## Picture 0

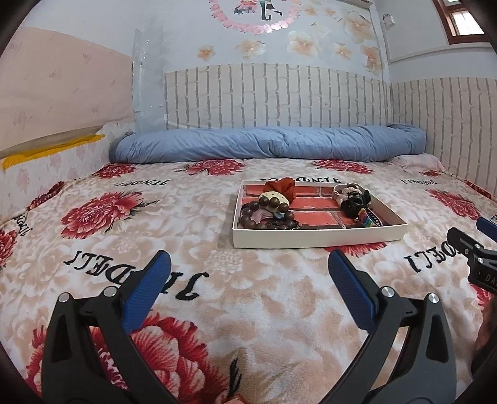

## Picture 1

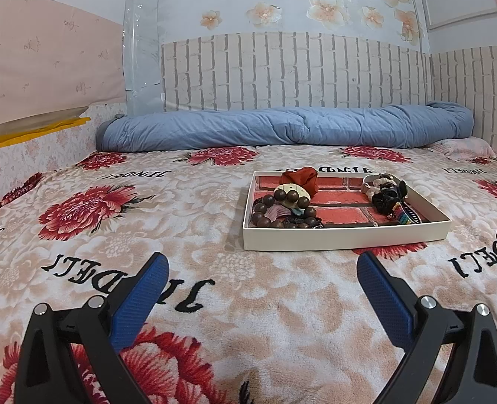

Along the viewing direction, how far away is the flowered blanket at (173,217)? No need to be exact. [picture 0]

approximately 0.38 m

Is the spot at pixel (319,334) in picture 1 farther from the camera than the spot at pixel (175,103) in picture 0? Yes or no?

no

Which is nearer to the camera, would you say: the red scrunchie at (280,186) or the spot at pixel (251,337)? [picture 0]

the spot at pixel (251,337)

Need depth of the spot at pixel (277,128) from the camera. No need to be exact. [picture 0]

approximately 1.02 m

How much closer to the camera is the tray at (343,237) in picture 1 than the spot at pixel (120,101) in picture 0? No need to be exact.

0.67 m

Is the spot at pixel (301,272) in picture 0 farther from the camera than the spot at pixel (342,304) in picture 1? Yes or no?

yes

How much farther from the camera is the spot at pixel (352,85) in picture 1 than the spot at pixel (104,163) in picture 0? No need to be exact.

0.29 m

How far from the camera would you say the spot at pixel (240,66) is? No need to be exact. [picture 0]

approximately 1.12 m

